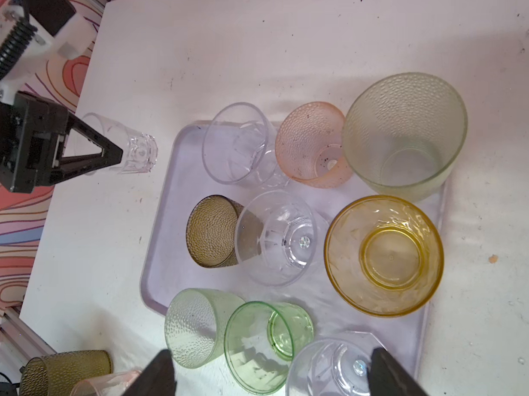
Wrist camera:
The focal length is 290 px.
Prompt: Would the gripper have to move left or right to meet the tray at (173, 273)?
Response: Left.

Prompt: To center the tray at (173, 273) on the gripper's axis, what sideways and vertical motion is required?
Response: Left by 13.4 cm, down by 19.5 cm.

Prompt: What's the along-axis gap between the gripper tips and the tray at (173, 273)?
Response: 27.6 cm.

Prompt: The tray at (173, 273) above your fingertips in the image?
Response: Yes.

